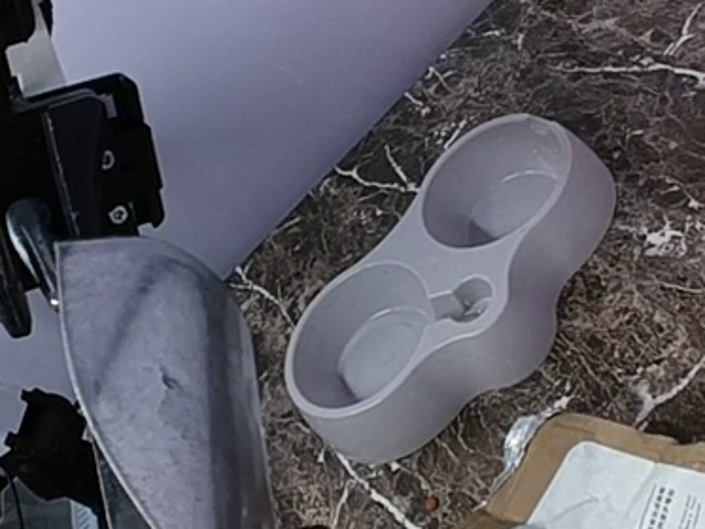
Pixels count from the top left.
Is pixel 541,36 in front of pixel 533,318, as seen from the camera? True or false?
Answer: false
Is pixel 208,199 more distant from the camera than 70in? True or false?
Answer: false
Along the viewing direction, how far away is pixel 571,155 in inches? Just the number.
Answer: 17.3
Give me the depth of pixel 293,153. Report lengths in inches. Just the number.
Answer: 29.8
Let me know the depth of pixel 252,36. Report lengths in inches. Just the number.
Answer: 26.7
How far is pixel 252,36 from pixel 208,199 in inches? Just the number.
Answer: 7.6
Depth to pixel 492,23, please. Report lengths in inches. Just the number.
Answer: 27.5
